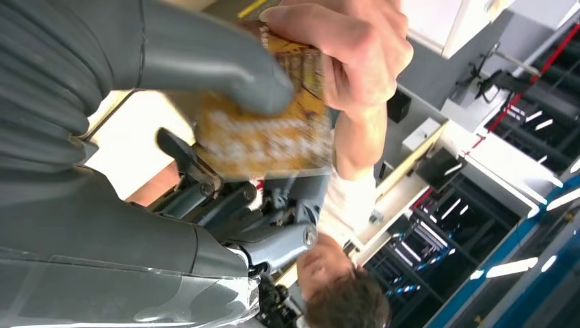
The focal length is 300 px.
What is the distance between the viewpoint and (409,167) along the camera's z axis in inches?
104.80

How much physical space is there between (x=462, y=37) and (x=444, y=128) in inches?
85.27

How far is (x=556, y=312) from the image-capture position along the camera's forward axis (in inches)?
115.11

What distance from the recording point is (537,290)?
3092mm

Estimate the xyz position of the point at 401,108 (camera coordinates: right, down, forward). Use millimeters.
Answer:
(1056, -561, 2751)

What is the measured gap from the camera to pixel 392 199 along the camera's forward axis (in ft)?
8.92

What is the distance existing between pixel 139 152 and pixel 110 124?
0.279 feet

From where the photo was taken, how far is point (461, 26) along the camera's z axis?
546mm

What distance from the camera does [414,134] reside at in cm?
250.4

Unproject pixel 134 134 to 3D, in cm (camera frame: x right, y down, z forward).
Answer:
(-26.8, -5.9, 50.8)

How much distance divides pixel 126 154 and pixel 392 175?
7.599ft

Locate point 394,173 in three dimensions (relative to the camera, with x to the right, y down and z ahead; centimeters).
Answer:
(90.5, 5.0, 251.4)

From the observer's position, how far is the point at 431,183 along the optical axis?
2.66 metres

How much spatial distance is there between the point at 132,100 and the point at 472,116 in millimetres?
4541

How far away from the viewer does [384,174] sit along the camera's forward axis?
8.174 feet

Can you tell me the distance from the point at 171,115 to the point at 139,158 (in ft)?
0.34

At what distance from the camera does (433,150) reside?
2.70 meters

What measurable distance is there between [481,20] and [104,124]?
72.7 centimetres
